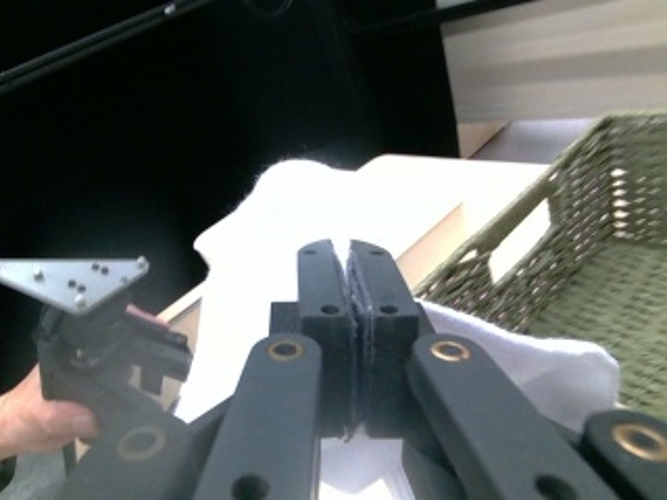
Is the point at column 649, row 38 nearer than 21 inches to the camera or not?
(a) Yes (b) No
(b)
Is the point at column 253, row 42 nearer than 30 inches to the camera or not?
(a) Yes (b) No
(b)
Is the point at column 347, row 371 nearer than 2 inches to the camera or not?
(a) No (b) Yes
(a)
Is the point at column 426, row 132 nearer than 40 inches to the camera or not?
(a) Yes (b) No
(b)
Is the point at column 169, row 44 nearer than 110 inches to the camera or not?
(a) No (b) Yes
(b)
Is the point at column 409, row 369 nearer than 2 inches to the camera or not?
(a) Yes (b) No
(b)
